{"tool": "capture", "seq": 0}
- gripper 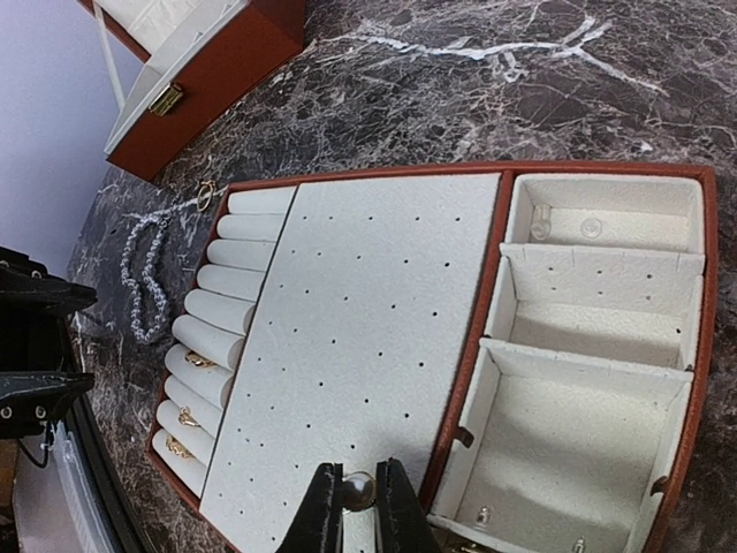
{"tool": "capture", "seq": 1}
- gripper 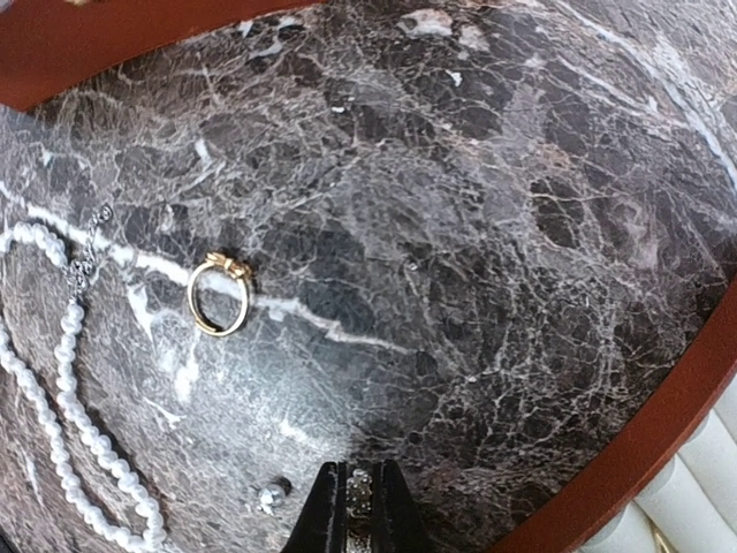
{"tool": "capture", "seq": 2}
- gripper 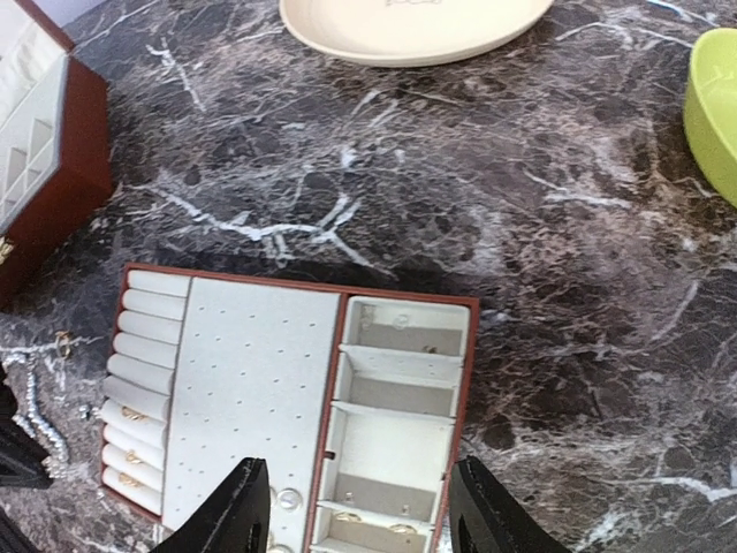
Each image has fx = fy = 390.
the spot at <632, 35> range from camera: 18.6 cm
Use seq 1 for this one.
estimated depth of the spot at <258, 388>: 10.8 cm
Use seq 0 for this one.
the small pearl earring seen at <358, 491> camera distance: 7.9 cm
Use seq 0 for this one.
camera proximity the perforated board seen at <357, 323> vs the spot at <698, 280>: the spot at <698, 280>
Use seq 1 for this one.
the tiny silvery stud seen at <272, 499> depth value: 10.2 cm
